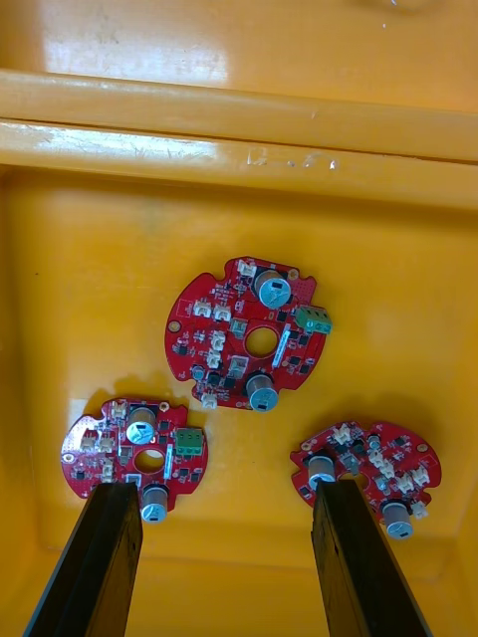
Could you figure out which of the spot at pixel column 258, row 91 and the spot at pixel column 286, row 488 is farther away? It's the spot at pixel column 286, row 488.
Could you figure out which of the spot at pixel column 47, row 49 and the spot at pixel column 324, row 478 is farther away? It's the spot at pixel column 324, row 478.
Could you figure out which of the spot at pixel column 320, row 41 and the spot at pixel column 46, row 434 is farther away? It's the spot at pixel column 46, row 434.
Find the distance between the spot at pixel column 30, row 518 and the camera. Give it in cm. 27.4 cm.
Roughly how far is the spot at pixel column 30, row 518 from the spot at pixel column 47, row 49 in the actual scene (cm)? Straight line: 29.2 cm.
